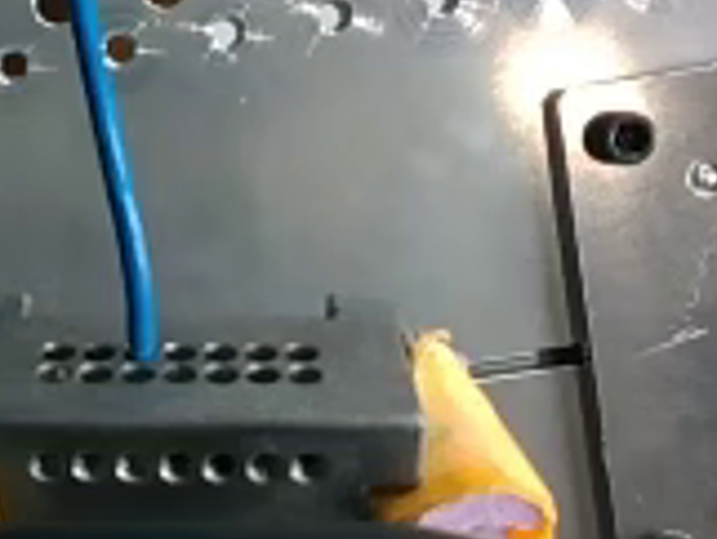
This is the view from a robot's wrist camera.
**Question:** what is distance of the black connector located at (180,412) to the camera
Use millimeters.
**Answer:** 112 millimeters

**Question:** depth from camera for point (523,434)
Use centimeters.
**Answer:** 26.5 centimeters

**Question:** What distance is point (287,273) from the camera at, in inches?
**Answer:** 9.9 inches

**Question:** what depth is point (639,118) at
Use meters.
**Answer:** 0.253 meters

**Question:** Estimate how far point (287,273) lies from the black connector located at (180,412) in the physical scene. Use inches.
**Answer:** 5.5 inches

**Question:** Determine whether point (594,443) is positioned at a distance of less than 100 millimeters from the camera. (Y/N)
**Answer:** N

